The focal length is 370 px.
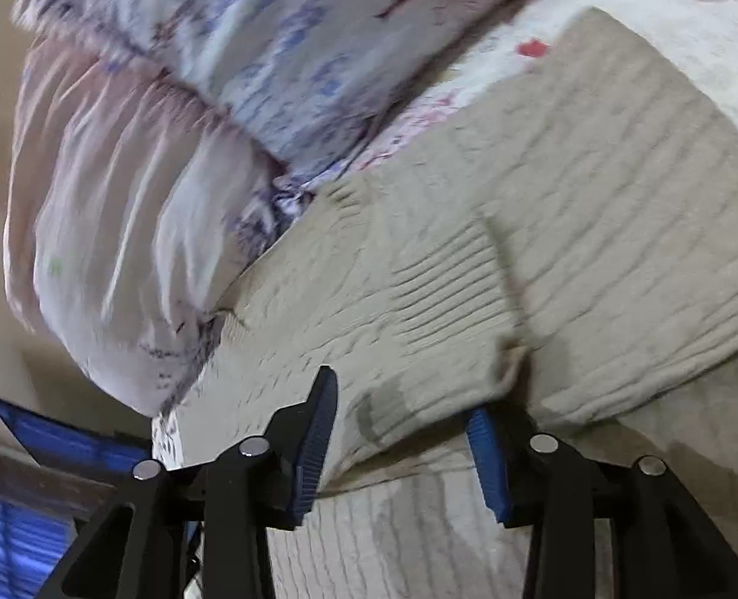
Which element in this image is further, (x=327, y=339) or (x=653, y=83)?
(x=327, y=339)

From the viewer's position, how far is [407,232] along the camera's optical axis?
175 millimetres

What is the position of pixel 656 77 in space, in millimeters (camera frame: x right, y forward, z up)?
(91, 76, 71)

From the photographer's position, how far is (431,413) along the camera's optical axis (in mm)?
116

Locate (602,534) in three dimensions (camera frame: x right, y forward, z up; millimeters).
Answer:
(64, 74, -69)

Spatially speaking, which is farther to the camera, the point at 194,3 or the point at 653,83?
the point at 194,3

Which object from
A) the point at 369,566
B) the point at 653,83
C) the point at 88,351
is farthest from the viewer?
the point at 88,351

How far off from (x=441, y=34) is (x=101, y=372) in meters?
0.511

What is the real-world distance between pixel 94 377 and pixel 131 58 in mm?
407

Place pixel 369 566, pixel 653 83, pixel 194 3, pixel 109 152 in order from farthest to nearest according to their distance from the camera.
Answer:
pixel 109 152
pixel 194 3
pixel 369 566
pixel 653 83

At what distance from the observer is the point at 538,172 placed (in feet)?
0.384

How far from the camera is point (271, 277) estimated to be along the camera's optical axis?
281 mm

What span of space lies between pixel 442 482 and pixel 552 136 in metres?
0.131

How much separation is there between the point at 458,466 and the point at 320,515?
0.292 ft

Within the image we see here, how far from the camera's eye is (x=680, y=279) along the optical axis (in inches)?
2.78

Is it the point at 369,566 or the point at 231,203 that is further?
the point at 231,203

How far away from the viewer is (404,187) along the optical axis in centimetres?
18.7

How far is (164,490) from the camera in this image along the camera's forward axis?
0.068 metres

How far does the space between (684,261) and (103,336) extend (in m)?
0.460

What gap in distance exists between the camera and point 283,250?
0.273 meters

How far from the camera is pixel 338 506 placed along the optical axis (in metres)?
0.156

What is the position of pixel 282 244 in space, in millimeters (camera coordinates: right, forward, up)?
(-66, 275, 41)

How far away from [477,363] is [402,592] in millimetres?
100
